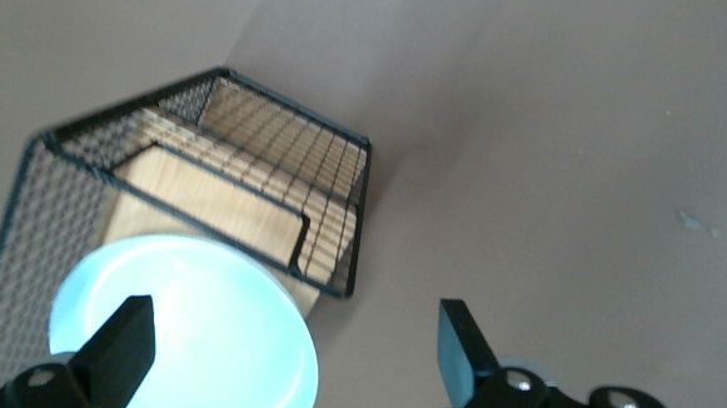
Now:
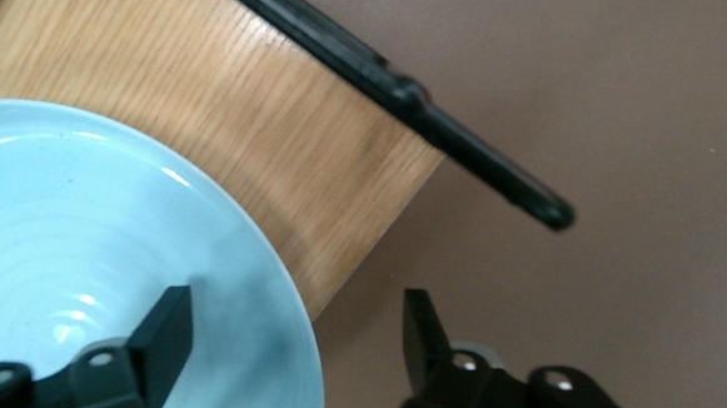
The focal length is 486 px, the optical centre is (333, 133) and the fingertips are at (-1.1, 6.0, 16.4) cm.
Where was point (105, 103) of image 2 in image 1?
[186, 223]
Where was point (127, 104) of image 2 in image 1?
[197, 221]
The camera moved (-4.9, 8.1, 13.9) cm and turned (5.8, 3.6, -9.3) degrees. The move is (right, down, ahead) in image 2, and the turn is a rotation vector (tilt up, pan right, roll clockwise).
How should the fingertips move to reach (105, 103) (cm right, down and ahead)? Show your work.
In image 1: (186, 223)
Lens distortion: small
Without the rotation = (186, 223) rotated by (-5.8, -3.6, 9.3) degrees = (131, 249)
Shift in y = 249 - 103 = 146 px
Pixels from centre = 249 - 133 = 116 px
Depth = (focal length * move down - pixels from centre * move ahead) / shift = (486 * 8.1 - 116 * 13.9) / 146 = (3936.6 - 1612.4) / 146 = 2324.2 / 146 = 15.9 cm
Right of the camera = (x - centre x) * depth / focal length = (105 - 333) * 15.9 / 486 = -7.5 cm
Down from the camera = (y - centre y) * depth / focal length = (103 - 133) * 15.9 / 486 = -1.0 cm
Offset = (right, down, depth) - fingertips = (-7.5, -1.0, 15.9) - (-1.1, 6.0, 16.4) = (-6.4, -7.0, -0.5) cm
Would closing now pinch that exact spot? no
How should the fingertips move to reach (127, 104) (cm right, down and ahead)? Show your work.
In image 1: (197, 221)
Lens distortion: small
Without the rotation = (197, 221) rotated by (-5.8, -3.6, 9.3) degrees = (143, 248)
Shift in y = 248 - 104 = 144 px
Pixels from centre = 248 - 133 = 115 px
Depth = (focal length * move down - pixels from centre * move ahead) / shift = (486 * 8.1 - 115 * 13.9) / 144 = (3936.6 - 1598.5) / 144 = 2338.1 / 144 = 16.2 cm
Right of the camera = (x - centre x) * depth / focal length = (127 - 333) * 16.2 / 486 = -6.9 cm
Down from the camera = (y - centre y) * depth / focal length = (104 - 133) * 16.2 / 486 = -1.0 cm
Offset = (right, down, depth) - fingertips = (-6.9, -1.0, 16.2) - (-1.1, 6.0, 16.4) = (-5.8, -7.0, -0.2) cm
Would closing now pinch that exact spot? no
